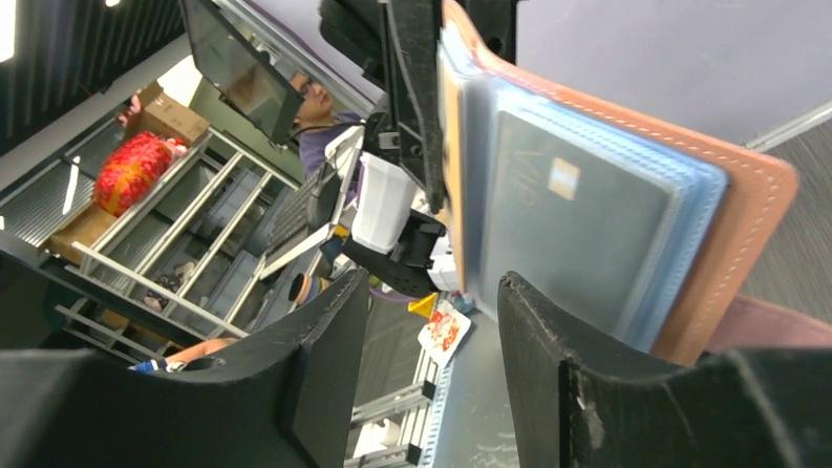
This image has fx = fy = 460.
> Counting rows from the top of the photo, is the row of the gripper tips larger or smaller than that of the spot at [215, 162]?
Larger.
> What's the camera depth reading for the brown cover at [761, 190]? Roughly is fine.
9 centimeters.
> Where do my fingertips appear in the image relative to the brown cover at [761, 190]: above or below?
Below.
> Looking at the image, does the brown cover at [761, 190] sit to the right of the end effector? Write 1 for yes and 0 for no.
1
